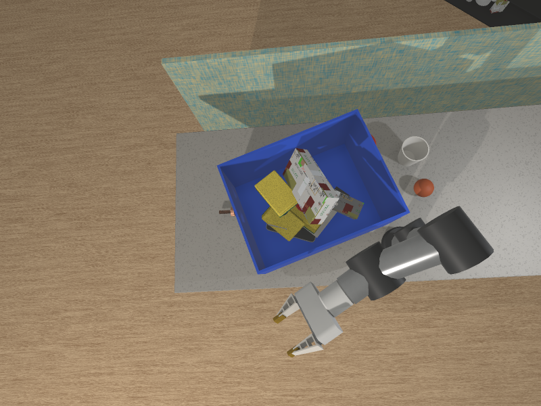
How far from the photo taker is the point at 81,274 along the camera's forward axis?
1.941m

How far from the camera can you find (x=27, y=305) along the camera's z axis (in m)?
1.927

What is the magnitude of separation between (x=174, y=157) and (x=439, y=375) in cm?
192.8

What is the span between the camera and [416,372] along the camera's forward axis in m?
1.699

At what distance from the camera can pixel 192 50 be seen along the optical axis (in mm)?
2204

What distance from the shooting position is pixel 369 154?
886 millimetres

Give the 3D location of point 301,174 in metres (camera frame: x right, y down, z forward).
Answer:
(0.079, -0.071, 0.819)

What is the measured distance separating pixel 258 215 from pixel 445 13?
2.041 meters

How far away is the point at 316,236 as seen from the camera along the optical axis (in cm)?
100.5

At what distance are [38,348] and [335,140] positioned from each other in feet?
6.689

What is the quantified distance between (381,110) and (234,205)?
3.107ft

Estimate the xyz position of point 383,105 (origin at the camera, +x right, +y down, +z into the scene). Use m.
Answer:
(0.486, -0.420, 1.399)

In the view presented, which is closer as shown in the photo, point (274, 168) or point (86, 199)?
point (274, 168)

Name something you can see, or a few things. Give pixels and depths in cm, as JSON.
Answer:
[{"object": "ball", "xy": [423, 187], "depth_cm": 96.8}, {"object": "cup", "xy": [413, 151], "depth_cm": 103.4}, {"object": "sponge", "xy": [284, 222], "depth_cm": 92.4}]

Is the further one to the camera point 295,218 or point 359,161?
point 359,161

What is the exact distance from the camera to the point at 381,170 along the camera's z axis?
85.2 centimetres

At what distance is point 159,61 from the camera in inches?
86.83

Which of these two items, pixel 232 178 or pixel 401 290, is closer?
pixel 232 178
